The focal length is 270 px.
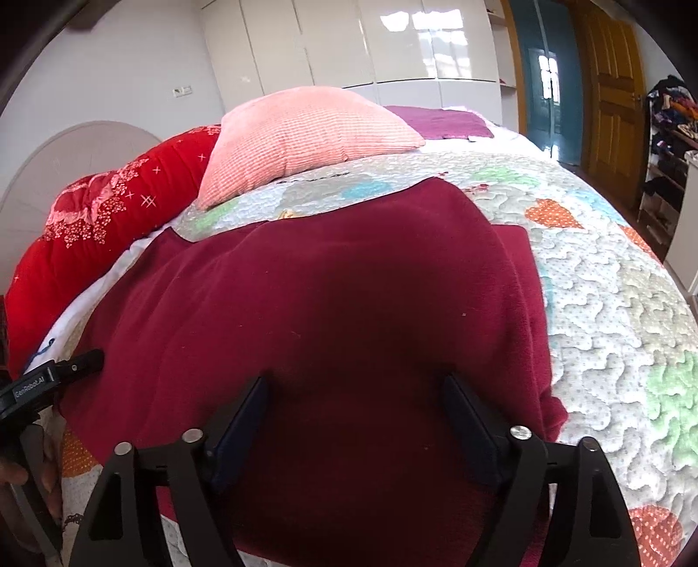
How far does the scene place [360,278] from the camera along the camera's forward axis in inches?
5.63

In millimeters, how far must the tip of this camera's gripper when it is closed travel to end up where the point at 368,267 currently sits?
63

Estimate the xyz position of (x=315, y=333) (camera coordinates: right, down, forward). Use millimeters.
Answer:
(-16, 11, 125)

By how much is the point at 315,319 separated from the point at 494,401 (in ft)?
0.29

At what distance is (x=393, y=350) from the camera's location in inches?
4.51

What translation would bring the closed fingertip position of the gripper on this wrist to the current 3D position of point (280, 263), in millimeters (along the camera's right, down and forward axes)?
(-45, -65, 36)

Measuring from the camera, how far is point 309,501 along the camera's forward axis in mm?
78

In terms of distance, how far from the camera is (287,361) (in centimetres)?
11.8

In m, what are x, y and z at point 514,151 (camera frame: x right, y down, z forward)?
(0.302, -0.290, 0.367)

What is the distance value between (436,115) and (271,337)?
0.78m

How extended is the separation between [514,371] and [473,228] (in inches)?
3.86

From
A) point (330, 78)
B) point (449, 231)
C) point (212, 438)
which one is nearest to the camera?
point (212, 438)

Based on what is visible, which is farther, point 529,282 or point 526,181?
point 526,181

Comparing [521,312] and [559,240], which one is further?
[559,240]

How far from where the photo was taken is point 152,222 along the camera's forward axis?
0.44 m

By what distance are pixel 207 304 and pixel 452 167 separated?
35.0 centimetres

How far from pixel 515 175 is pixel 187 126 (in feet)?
6.81

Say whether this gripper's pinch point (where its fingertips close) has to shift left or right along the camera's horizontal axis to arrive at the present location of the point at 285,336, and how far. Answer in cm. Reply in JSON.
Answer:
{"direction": "left", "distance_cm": 3.2}

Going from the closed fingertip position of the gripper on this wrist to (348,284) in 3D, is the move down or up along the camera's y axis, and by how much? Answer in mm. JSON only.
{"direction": "up", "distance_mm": 49}

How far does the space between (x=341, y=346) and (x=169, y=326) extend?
0.381ft

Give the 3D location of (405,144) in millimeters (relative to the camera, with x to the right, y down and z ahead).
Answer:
(94, -284, 395)

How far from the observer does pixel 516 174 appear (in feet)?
0.88

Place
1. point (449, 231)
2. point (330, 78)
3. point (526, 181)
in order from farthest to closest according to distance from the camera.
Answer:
1. point (330, 78)
2. point (526, 181)
3. point (449, 231)

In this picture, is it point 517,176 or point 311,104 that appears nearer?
point 517,176

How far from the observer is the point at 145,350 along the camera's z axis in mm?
136

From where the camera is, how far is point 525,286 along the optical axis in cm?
12.5

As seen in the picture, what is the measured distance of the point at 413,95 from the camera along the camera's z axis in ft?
4.35
